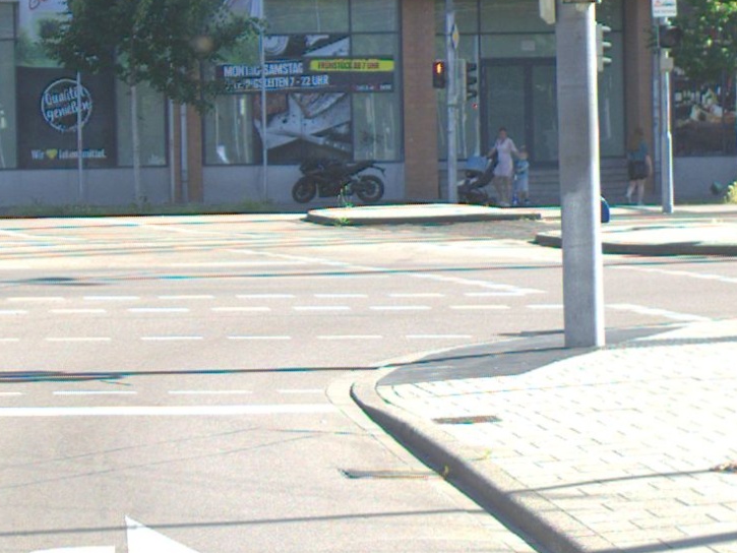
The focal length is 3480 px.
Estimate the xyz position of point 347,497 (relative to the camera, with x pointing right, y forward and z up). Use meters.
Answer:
(-0.09, 15.48, -0.97)

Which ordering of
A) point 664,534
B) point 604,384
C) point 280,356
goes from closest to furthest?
1. point 664,534
2. point 604,384
3. point 280,356

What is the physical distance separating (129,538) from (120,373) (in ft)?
29.9

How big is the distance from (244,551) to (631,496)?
1.98 metres

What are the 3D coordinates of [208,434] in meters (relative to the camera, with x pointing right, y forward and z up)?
(-0.86, 18.78, -0.84)

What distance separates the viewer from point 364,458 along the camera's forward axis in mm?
17326

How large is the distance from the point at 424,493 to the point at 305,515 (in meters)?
0.99

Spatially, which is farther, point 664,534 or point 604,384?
point 604,384

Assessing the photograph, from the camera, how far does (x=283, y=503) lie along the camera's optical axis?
602 inches

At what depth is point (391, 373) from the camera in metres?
23.6

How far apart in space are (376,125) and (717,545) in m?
66.3

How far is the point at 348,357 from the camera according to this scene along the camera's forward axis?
81.8 ft

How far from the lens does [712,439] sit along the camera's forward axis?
17.0 metres

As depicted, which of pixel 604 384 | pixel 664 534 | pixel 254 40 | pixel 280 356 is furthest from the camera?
pixel 254 40

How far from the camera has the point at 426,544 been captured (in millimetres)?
13742

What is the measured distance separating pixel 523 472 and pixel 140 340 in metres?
10.6

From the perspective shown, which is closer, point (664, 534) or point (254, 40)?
point (664, 534)

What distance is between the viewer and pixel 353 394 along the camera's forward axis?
70.5 ft

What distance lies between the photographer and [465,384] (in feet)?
72.0

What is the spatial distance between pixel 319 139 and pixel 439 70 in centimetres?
314

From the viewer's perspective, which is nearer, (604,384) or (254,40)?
(604,384)

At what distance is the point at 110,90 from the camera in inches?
3107

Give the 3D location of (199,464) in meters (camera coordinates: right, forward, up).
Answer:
(-0.83, 17.15, -0.92)
